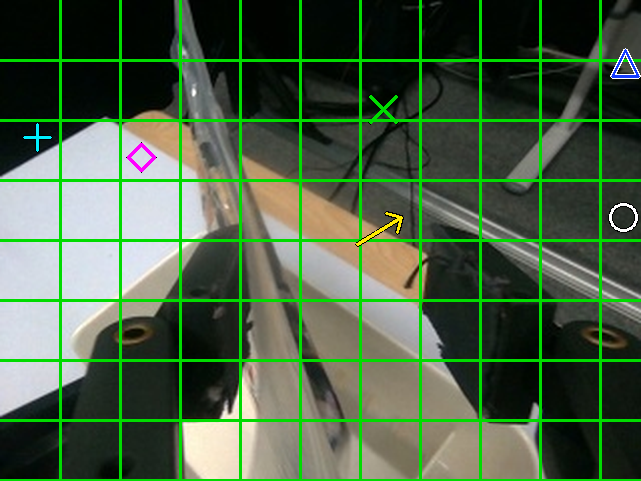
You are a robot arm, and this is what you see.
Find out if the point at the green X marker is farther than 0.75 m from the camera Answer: yes
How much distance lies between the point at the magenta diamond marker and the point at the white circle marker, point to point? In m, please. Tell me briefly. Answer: 1.31 m or so.
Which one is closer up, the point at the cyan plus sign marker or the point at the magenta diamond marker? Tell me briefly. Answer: The point at the magenta diamond marker is nearer the lens.
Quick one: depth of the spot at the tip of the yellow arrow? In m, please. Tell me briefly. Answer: 1.29 m or so.
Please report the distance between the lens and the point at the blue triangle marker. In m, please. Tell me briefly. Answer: 1.32 m, roughly.
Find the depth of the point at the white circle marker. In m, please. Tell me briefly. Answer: Roughly 1.27 m from the viewpoint.
